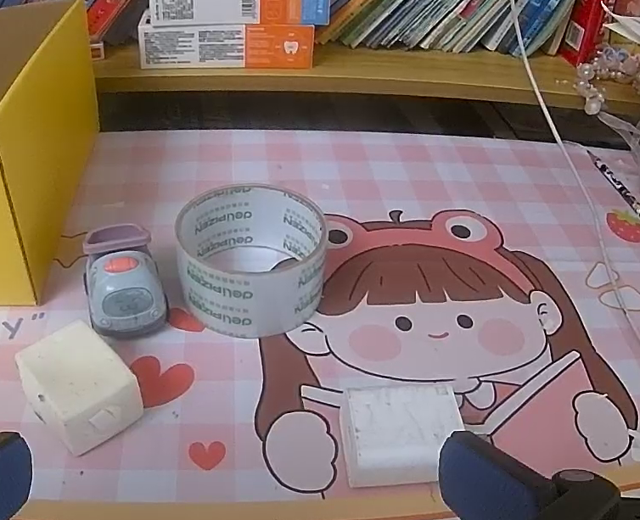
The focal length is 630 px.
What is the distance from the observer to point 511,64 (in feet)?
1.907

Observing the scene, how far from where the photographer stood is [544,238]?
429mm

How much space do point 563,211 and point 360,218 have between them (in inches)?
6.36

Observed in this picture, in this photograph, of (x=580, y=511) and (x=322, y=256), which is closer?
(x=580, y=511)

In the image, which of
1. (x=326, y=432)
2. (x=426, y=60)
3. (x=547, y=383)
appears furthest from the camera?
(x=426, y=60)

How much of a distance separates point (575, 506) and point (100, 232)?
0.305m

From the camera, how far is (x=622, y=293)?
389 mm

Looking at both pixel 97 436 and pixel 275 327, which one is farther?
pixel 275 327

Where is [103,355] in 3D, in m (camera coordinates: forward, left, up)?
(0.278, 0.100, -0.044)

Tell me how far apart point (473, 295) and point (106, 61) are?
0.363 m

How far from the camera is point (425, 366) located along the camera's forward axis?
0.330m

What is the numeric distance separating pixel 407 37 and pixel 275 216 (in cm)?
28.0

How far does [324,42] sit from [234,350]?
346 millimetres

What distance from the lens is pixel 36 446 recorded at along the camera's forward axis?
268mm

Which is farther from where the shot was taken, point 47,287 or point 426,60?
point 426,60

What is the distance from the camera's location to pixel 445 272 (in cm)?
39.1

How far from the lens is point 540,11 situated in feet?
1.848

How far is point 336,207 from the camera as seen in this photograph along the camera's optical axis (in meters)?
0.434

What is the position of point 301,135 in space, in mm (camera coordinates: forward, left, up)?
(509, 14, 101)

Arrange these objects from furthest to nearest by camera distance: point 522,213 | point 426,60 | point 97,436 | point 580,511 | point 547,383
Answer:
point 426,60
point 522,213
point 547,383
point 97,436
point 580,511

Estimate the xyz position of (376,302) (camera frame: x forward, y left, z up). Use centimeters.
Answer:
(36.6, -3.3, -2.4)

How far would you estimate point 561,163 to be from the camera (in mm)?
516

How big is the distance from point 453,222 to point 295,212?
0.124m
